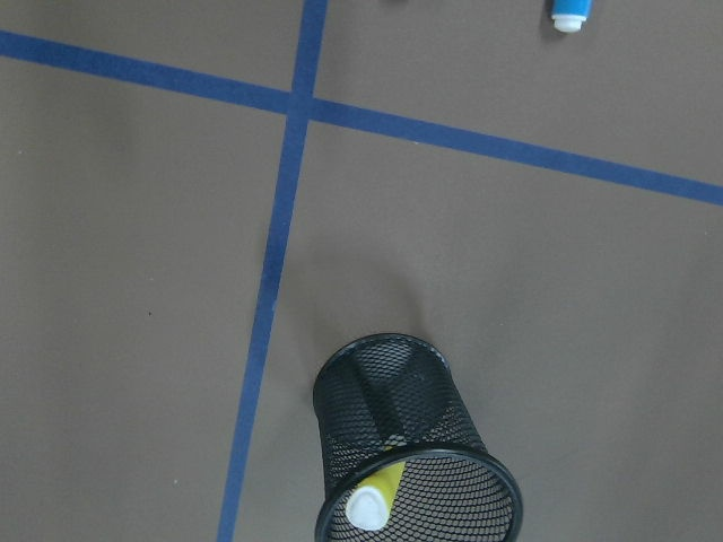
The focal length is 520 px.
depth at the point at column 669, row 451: 0.360 m.
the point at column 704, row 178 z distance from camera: 0.281 m.
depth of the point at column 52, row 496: 0.307 m.
